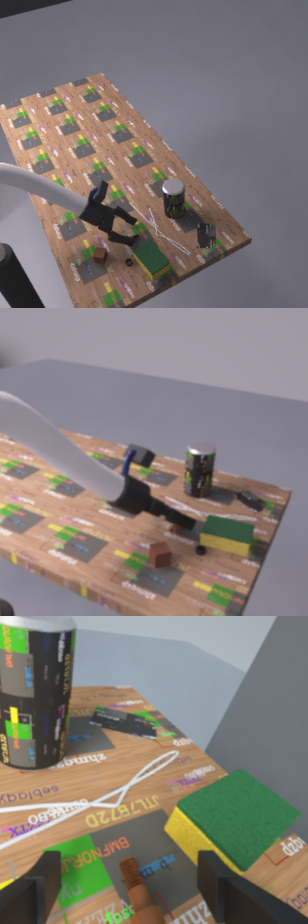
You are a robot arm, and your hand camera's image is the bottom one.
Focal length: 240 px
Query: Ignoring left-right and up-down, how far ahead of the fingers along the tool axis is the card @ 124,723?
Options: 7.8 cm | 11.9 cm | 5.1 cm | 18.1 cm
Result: 18.1 cm
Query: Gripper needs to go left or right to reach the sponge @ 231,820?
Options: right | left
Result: right
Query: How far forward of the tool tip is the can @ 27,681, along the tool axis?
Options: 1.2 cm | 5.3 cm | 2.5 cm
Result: 2.5 cm
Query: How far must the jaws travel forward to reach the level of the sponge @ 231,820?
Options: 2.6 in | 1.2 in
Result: 1.2 in
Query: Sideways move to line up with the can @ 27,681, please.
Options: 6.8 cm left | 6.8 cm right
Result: 6.8 cm left
